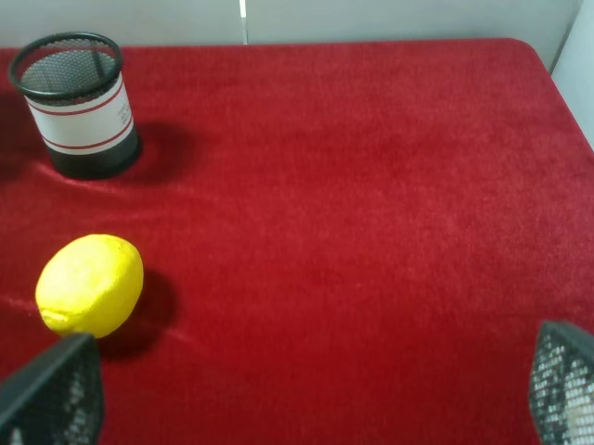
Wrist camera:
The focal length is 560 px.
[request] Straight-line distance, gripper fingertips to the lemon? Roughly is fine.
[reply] Around 29 centimetres.
